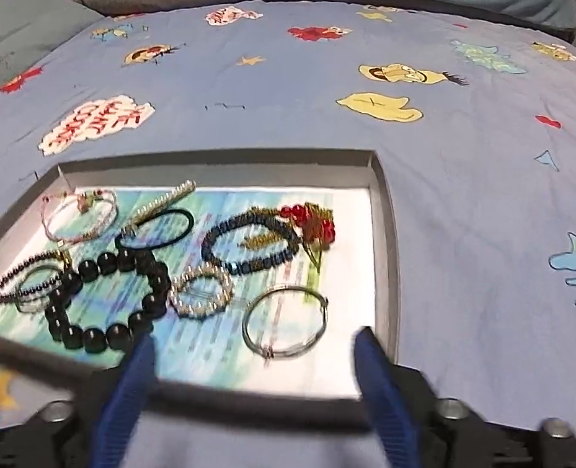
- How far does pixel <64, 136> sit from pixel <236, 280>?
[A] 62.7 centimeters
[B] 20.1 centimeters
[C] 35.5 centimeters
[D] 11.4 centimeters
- C
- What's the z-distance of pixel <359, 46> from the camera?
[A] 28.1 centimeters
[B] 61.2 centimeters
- B
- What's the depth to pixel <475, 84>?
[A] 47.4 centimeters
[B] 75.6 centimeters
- A
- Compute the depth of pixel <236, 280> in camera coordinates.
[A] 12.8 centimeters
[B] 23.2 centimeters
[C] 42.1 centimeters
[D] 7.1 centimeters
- B
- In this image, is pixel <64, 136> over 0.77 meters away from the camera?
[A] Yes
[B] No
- B
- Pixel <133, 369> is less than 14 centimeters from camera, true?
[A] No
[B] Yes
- B
